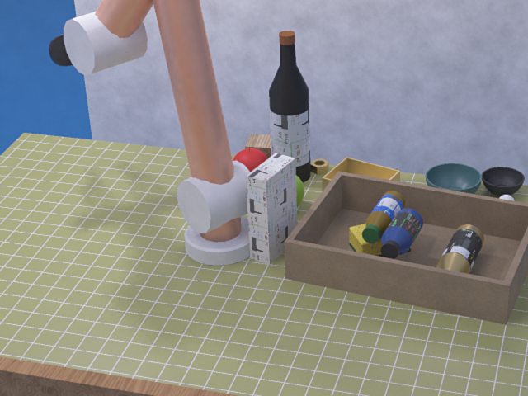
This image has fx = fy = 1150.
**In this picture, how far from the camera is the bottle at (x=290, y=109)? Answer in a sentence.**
The depth at the bottle at (x=290, y=109) is 2.17 meters.

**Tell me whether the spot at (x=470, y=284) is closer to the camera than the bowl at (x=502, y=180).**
Yep.

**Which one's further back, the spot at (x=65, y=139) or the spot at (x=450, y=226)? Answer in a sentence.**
Checking the spot at (x=65, y=139) against the spot at (x=450, y=226), the farther from the camera turns out to be the spot at (x=65, y=139).

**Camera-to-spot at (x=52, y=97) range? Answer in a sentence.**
The depth at the spot at (x=52, y=97) is 4.18 meters.

